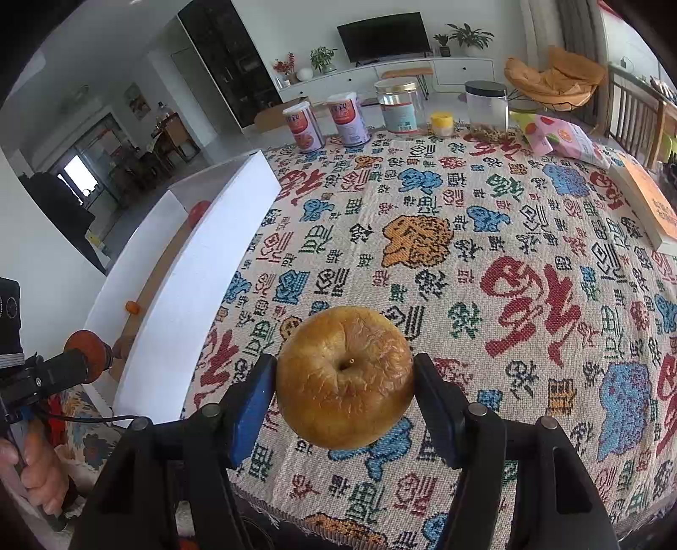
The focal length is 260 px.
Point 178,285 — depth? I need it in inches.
11.2 inches
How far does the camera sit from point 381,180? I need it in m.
0.402 metres
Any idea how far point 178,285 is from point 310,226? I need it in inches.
8.3 inches
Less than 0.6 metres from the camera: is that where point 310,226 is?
yes
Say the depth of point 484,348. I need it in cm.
21.5 centimetres
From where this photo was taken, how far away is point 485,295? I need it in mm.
242 millimetres
